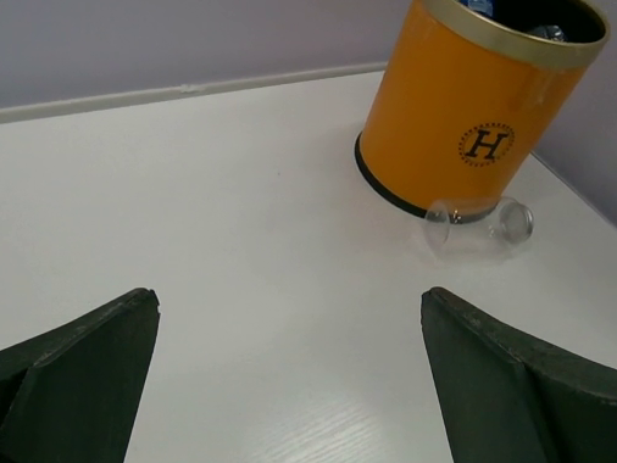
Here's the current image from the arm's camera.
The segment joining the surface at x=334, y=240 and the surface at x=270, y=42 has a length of 38.1 centimeters.
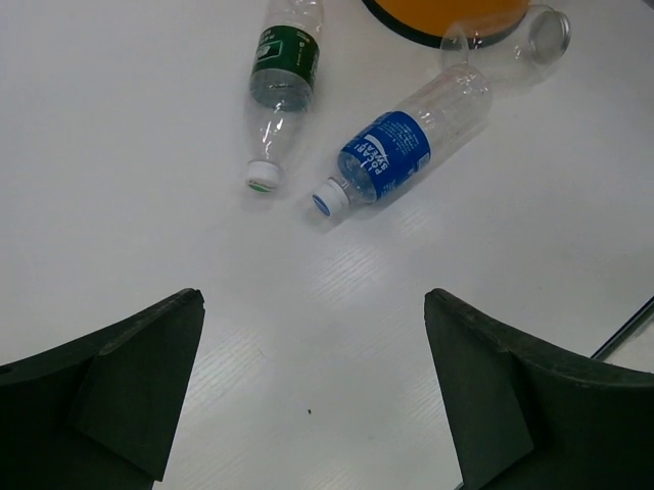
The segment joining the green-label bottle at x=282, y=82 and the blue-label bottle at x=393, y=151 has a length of 12.3 centimeters.
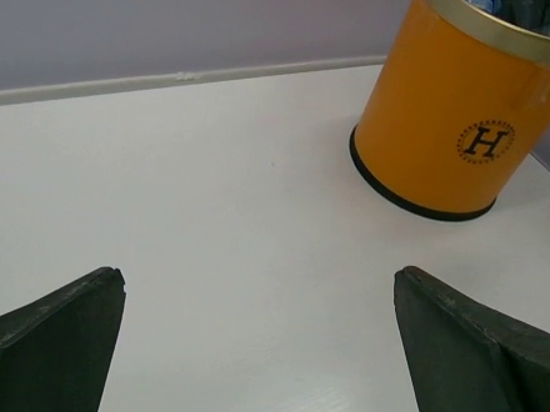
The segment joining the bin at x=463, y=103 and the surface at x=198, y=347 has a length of 38.2 centimeters.
